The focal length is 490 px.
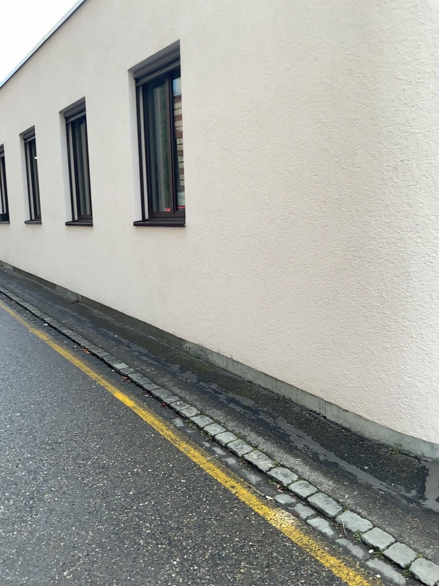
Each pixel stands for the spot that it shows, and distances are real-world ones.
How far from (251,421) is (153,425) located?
0.73m

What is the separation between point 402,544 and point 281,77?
3026 millimetres

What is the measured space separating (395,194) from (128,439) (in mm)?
2369

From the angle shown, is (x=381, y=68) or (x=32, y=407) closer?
(x=381, y=68)

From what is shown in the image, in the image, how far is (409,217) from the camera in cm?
289

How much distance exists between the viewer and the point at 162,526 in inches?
95.9

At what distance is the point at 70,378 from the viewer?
14.6 feet

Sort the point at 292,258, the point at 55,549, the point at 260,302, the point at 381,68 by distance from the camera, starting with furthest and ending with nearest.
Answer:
the point at 260,302 > the point at 292,258 > the point at 381,68 > the point at 55,549

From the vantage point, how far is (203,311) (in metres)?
4.70

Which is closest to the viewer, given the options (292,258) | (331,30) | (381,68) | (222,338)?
(381,68)

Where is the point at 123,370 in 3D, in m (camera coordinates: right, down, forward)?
(-0.92, 0.82, 4.72)

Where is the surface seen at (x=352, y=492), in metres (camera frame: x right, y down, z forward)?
(0.76, 1.16, 2.76)

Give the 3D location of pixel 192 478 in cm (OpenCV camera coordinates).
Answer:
(-16, 114, 290)

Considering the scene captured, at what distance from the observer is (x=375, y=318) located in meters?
3.14

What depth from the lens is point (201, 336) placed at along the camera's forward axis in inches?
188

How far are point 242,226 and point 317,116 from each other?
3.71 feet

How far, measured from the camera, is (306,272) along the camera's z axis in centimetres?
354

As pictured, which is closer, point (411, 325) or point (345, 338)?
point (411, 325)

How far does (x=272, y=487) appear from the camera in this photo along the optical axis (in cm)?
282

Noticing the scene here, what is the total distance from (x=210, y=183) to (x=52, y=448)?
8.43 feet

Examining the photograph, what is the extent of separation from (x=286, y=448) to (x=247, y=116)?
2530 millimetres

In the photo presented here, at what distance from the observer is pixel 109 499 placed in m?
2.65
